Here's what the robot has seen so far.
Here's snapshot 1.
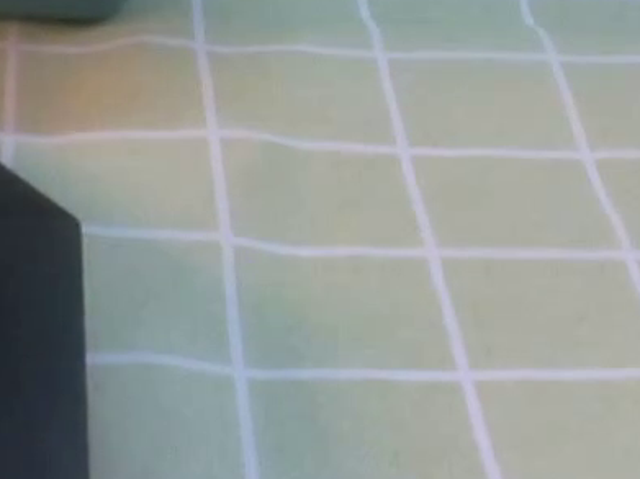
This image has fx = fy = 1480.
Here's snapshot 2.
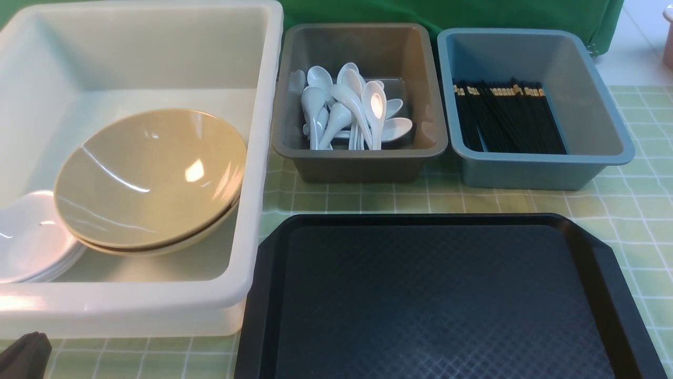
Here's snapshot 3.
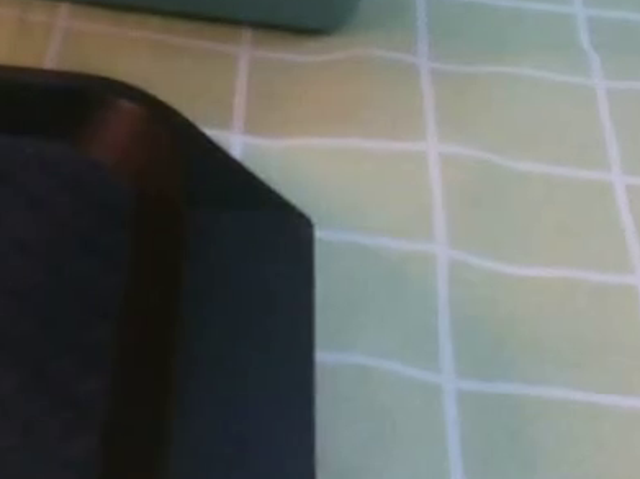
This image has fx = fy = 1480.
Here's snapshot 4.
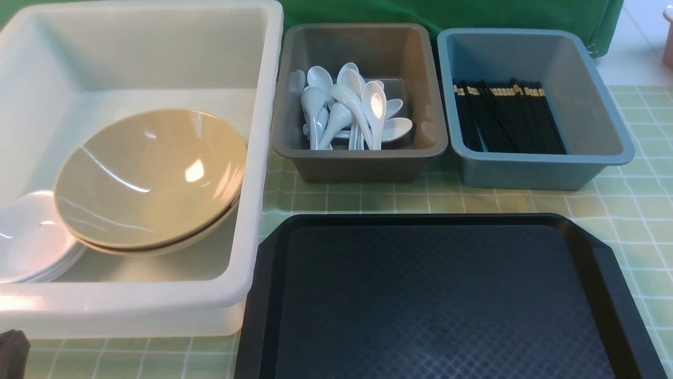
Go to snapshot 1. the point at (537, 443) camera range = 276 millimeters
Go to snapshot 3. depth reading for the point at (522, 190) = 339 millimeters
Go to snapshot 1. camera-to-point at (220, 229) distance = 319 millimeters
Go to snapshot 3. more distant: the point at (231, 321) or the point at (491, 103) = the point at (491, 103)
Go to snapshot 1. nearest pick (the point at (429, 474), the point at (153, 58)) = the point at (429, 474)
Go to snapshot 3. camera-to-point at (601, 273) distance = 319 millimeters
